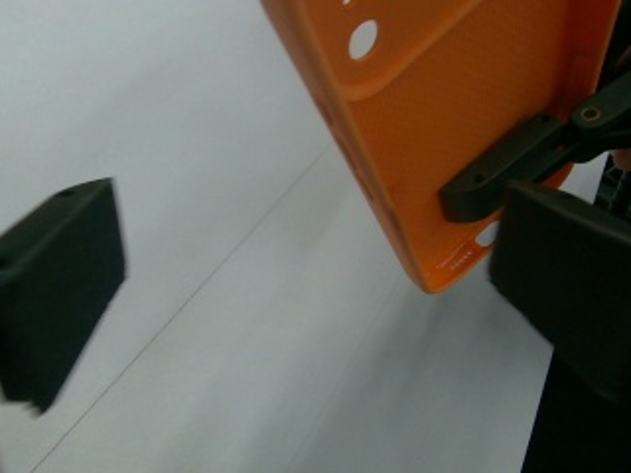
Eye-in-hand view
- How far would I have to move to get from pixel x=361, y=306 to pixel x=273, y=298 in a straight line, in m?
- About 0.055 metres
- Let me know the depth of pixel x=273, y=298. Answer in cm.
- About 24.6 centimetres
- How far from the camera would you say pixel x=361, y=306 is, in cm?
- About 26.2 centimetres
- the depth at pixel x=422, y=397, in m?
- About 0.247 metres
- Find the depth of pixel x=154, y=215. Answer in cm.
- About 24.7 centimetres
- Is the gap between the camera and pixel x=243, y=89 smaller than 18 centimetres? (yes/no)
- No
